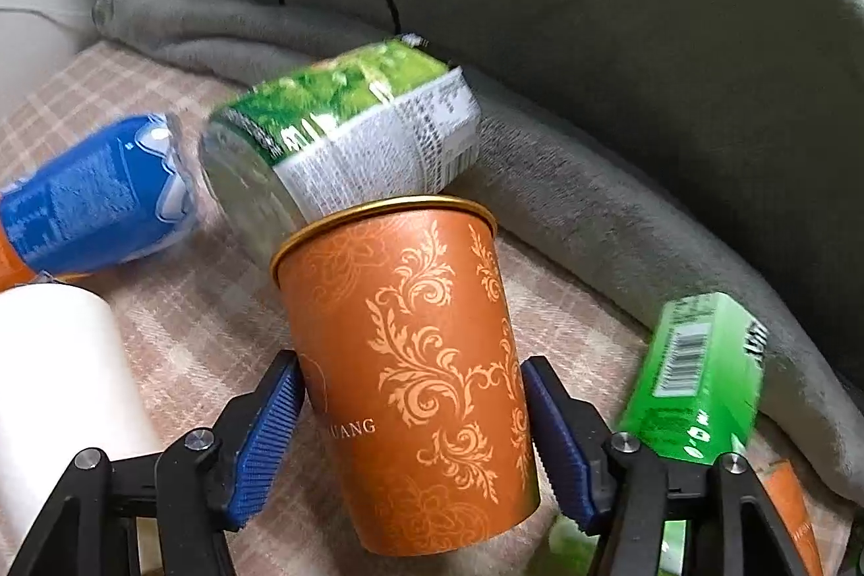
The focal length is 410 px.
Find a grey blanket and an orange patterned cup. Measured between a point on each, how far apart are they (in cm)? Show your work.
Grey blanket: at (553, 186), depth ≈ 17.4 cm
Orange patterned cup: at (392, 290), depth ≈ 9.0 cm
Difference across the image ≈ 8.0 cm
Depth difference = 17.4 − 9.0 = 8.4 cm
Distance = √(difference across the image² + depth difference²) = √(8.0² + 8.4²) = 11.6 cm
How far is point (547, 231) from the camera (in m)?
0.184
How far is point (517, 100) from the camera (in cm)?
18.6
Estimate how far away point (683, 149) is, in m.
0.155
